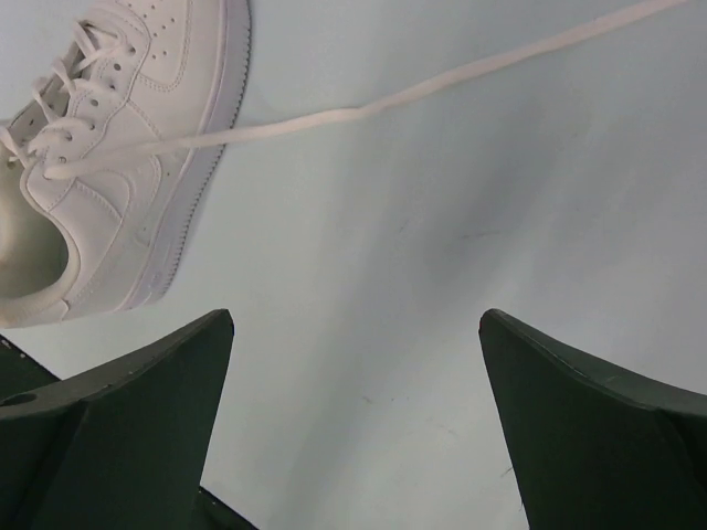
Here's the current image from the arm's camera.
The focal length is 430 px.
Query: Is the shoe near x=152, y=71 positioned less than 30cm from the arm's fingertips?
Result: yes
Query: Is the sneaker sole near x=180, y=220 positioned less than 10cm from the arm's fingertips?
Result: no
